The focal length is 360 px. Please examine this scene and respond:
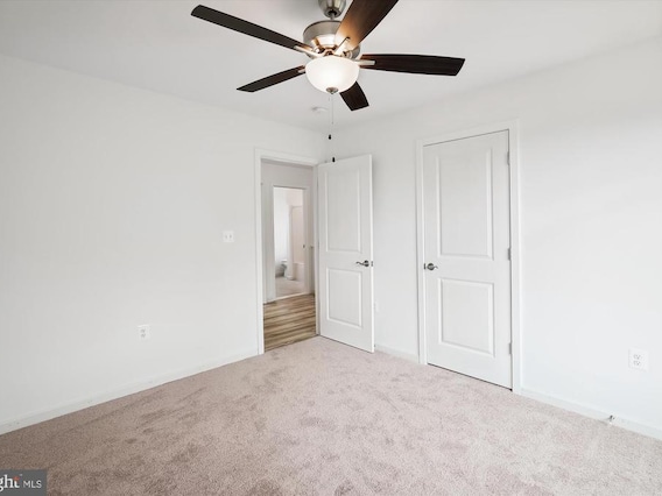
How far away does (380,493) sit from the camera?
1.72 m

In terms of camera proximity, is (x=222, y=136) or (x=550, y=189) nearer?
(x=550, y=189)

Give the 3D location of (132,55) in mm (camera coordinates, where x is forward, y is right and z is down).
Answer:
(2336, -1281, -1246)

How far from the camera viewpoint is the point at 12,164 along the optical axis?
7.78ft

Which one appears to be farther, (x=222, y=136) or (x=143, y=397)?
(x=222, y=136)

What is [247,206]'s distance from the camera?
11.7 ft

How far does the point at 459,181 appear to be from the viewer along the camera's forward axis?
9.87ft

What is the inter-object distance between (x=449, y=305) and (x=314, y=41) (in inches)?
93.2

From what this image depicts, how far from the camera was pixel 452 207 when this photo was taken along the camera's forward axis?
3067 millimetres

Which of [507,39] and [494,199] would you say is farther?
[494,199]

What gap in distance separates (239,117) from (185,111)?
1.68ft

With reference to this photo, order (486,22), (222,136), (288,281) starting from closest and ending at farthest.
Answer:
1. (486,22)
2. (222,136)
3. (288,281)

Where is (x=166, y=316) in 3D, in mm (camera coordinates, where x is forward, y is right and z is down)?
(3062, -1396, 578)

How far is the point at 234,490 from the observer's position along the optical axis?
5.78 feet

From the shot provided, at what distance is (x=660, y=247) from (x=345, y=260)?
258 centimetres

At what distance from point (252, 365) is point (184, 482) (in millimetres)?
1568

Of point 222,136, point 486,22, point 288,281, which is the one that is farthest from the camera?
point 288,281

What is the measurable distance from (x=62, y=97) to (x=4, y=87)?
0.98 ft

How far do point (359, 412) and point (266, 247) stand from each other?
427cm

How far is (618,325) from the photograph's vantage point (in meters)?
2.26

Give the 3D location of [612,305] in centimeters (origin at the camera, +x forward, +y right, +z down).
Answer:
(228, 184, 38)

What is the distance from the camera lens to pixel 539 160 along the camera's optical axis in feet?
8.42

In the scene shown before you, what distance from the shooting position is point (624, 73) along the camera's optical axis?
2202 mm
